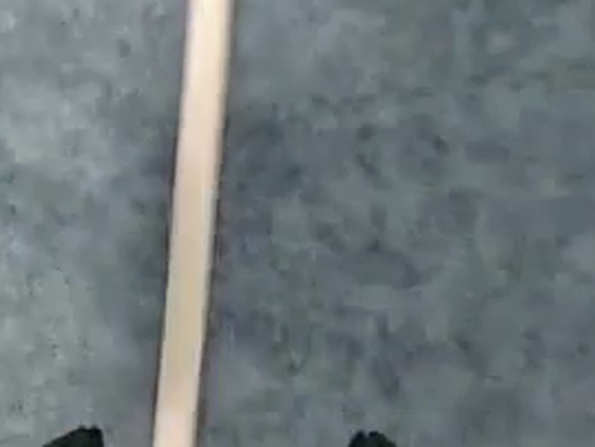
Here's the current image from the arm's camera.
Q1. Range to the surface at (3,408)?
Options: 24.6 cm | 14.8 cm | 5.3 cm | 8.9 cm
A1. 14.8 cm

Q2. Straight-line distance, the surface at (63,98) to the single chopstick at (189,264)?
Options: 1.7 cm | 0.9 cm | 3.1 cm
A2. 3.1 cm

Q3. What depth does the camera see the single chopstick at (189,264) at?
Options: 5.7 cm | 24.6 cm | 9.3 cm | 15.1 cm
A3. 15.1 cm

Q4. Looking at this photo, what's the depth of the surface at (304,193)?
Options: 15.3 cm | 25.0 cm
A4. 15.3 cm

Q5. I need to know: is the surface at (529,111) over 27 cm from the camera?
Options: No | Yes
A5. No

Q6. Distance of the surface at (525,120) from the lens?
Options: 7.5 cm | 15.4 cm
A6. 15.4 cm

